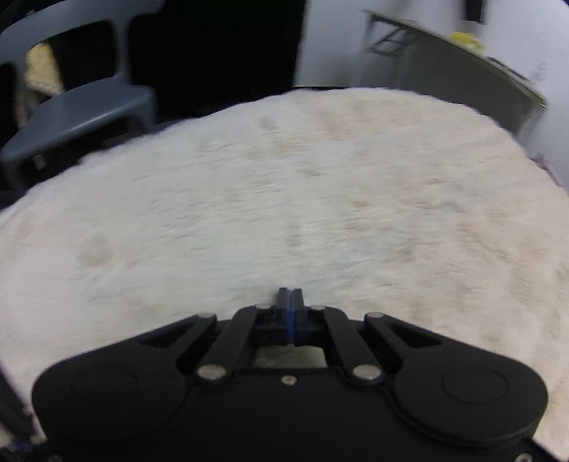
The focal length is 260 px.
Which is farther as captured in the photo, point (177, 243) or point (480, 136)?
point (480, 136)

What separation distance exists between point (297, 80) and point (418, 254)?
5.943 feet

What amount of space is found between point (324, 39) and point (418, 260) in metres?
1.859

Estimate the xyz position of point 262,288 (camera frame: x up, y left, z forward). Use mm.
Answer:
(-31, 16, 151)

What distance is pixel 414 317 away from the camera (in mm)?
144

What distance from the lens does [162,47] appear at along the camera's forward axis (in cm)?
91.8

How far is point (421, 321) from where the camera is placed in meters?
0.143

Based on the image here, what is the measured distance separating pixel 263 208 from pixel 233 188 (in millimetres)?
28

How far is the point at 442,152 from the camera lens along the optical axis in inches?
11.26

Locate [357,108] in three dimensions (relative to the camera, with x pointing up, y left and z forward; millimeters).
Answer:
(154, -82, 293)

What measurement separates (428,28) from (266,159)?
4.015 feet

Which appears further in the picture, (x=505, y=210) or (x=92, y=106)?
(x=92, y=106)

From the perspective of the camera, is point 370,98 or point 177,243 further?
point 370,98

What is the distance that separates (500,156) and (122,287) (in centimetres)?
54.7

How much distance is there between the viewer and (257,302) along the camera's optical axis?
5.70 inches

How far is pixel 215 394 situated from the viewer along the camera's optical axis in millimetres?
52

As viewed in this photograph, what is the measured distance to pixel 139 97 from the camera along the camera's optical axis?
41.4cm

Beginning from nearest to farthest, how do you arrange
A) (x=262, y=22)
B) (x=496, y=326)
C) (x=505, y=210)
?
1. (x=496, y=326)
2. (x=505, y=210)
3. (x=262, y=22)

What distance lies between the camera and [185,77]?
1.114 metres

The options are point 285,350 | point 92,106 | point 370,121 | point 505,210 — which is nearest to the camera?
point 285,350

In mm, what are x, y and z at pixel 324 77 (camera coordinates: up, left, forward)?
(1145, -244, 1689)

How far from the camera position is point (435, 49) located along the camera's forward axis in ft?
3.531

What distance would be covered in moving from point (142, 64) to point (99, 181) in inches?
48.13
